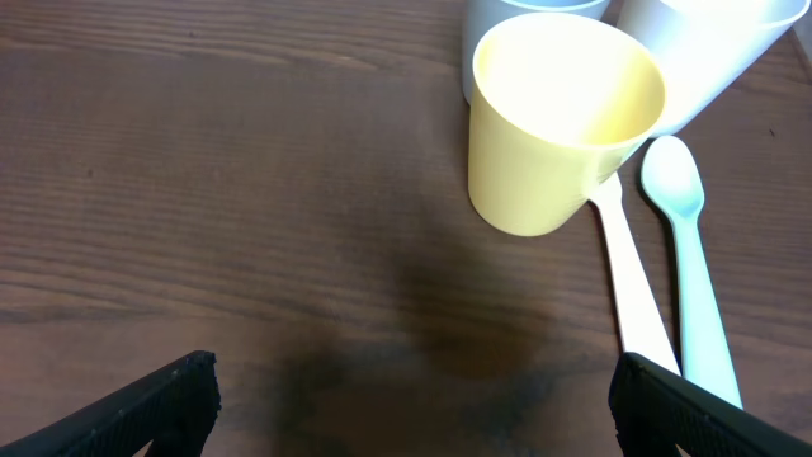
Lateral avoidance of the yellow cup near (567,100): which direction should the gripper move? Left
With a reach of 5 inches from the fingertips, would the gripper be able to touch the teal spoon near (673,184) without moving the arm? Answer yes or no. No
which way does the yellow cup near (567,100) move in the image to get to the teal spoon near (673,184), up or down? Down
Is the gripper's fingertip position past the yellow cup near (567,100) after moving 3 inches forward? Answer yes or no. No
